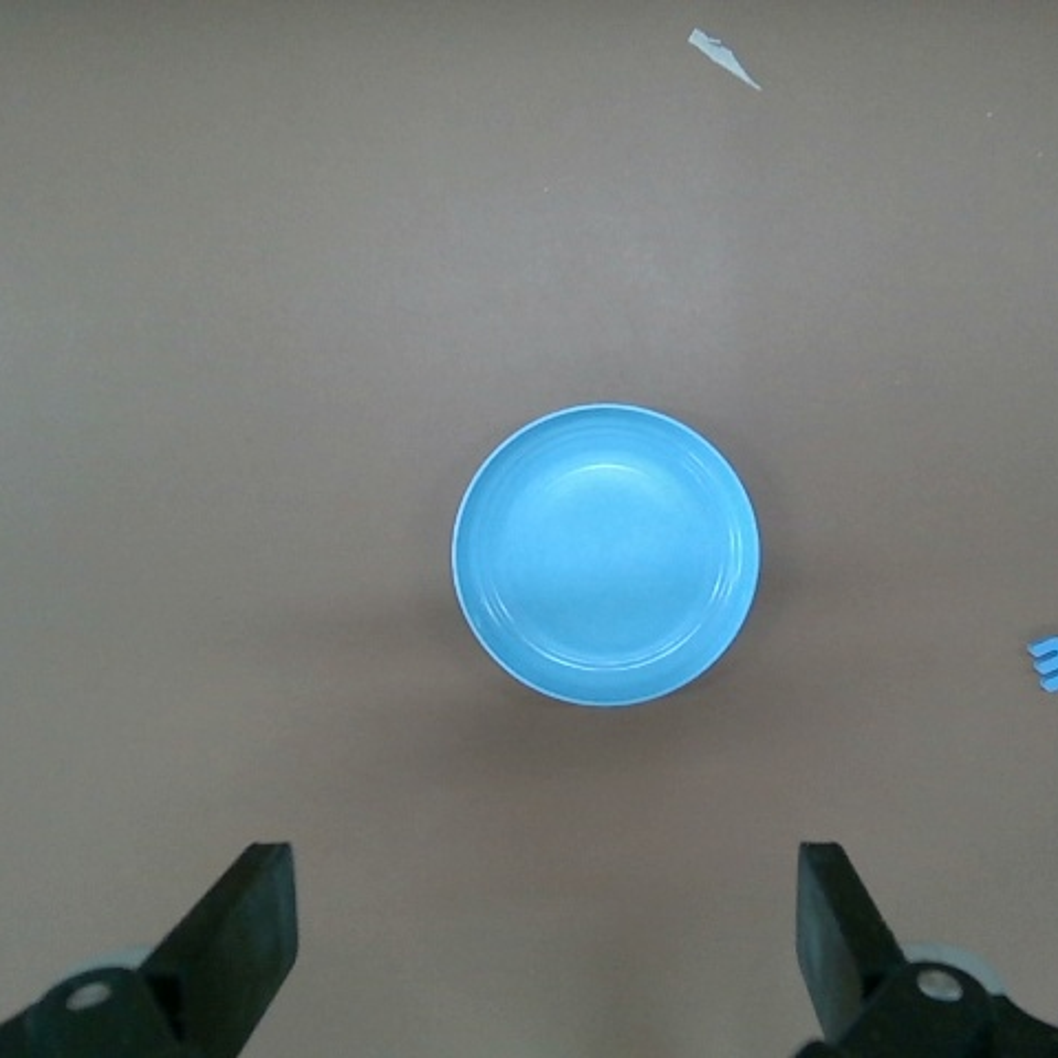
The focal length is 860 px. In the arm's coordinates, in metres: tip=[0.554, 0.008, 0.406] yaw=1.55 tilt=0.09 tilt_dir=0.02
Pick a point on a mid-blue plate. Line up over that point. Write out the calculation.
Mid-blue plate: at (605, 554)
Going straight down, the gripper lands at: (584, 525)
Offset right in the image ≈ 0.012 m
Offset up in the image ≈ -0.020 m
Image right, in the arm's axes = (cos(yaw), sin(yaw)) = (cos(1.55), sin(1.55)) = (0.021, 1.000)
Image up, in the arm's axes = (-sin(yaw), cos(yaw)) = (-1.000, 0.021)
Move = offset right * image right + offset up * image up = 0.012 * (0.021, 1.000) + (-0.020) * (-1.000, 0.021) = (0.020, 0.012) m
New position = tip + move = (0.554, 0.008) + (0.020, 0.012) = (0.574, 0.020) m
Length of the move = sqrt(0.020^2 + 0.012^2) = 0.023 m
Already lined up (within 0.02 m)? 0.023 >= 0.02, so no
